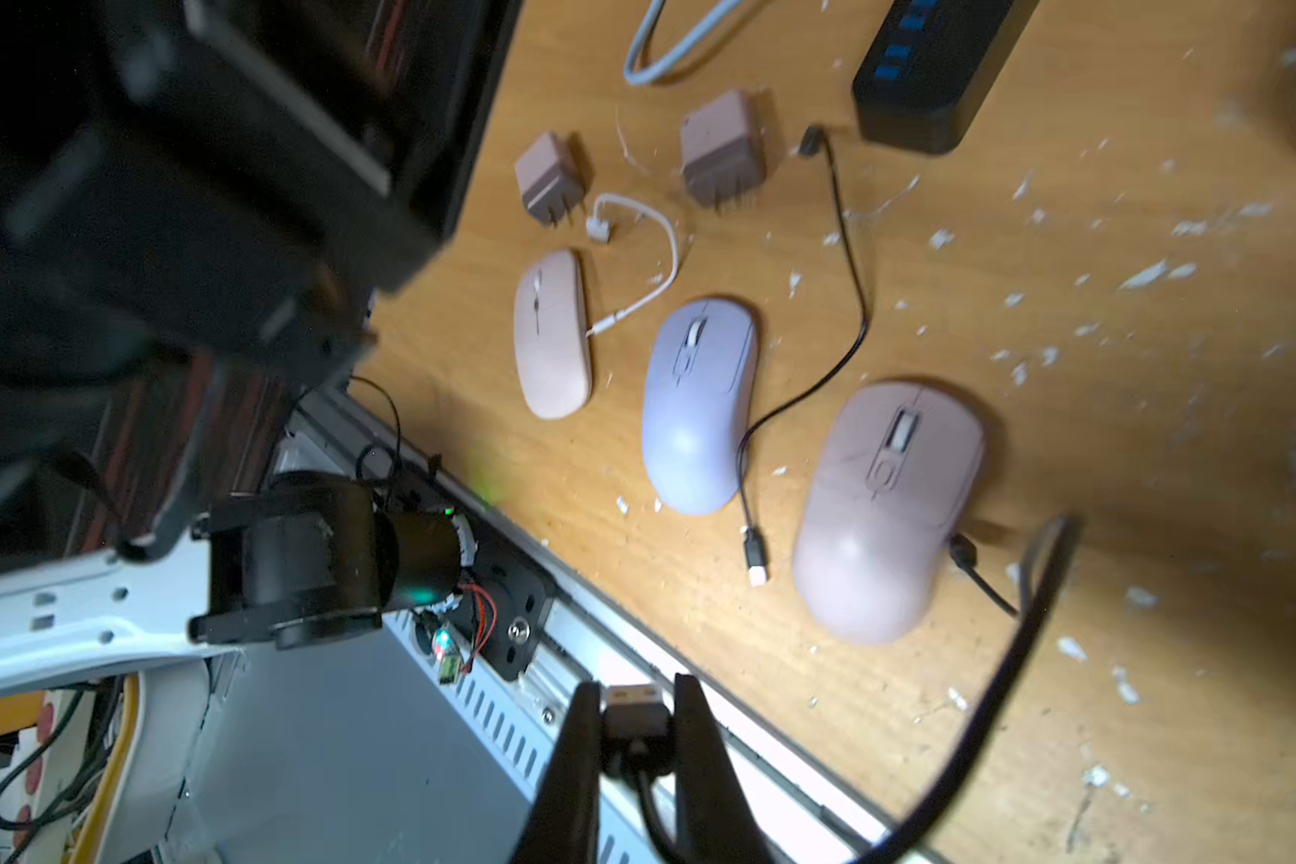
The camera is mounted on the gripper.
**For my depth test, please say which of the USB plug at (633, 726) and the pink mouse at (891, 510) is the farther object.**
the pink mouse

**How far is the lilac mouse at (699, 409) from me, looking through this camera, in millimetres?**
approximately 258 millimetres

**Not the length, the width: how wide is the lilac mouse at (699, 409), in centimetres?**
approximately 5.5 centimetres

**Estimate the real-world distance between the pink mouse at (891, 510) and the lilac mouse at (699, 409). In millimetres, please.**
approximately 96 millimetres

